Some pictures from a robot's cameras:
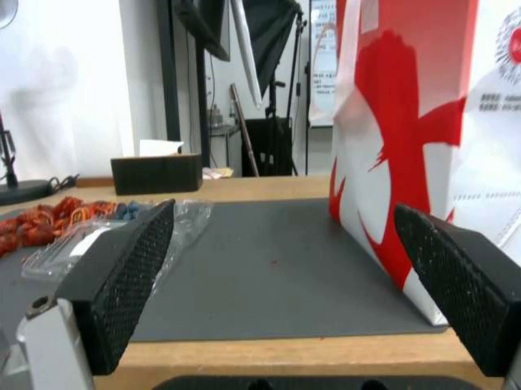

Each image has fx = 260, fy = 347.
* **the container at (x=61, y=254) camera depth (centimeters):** 37.8
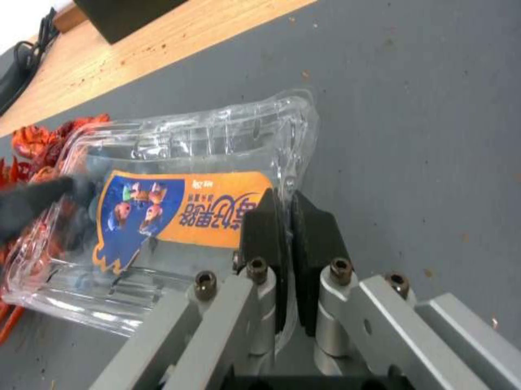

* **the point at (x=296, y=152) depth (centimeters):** 15.8
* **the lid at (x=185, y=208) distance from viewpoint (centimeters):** 17.1
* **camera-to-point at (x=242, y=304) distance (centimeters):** 7.4
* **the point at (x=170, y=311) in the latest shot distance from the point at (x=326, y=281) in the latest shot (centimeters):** 5.1
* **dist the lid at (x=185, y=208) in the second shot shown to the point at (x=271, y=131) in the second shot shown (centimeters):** 6.7
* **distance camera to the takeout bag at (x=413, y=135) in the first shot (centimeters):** 25.8
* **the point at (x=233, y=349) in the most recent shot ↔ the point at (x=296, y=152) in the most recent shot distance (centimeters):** 10.7
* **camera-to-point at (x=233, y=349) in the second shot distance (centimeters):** 6.8
